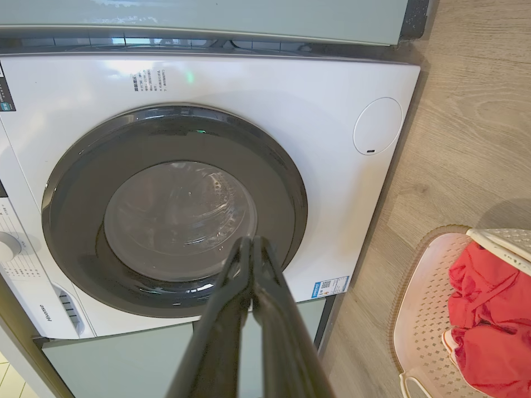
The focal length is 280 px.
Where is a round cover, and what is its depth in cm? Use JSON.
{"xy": [378, 126], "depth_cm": 55.2}
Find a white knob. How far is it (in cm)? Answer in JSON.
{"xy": [2, 246], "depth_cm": 48.2}
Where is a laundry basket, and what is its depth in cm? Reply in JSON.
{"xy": [411, 311], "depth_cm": 46.3}
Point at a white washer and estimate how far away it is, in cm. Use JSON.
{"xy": [162, 88], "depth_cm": 42.8}
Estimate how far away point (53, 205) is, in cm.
45.2
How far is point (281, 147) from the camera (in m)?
0.483
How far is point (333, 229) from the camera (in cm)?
66.4
